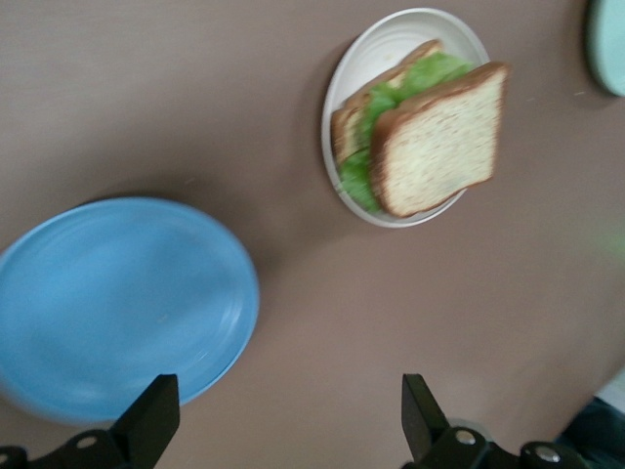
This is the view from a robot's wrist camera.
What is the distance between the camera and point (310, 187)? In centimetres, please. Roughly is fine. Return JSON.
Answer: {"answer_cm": 36}
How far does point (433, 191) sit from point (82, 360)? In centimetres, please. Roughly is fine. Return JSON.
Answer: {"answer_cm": 34}
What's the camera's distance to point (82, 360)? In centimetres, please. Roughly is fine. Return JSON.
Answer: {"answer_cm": 31}
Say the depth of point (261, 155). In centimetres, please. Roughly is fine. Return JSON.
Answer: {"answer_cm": 33}
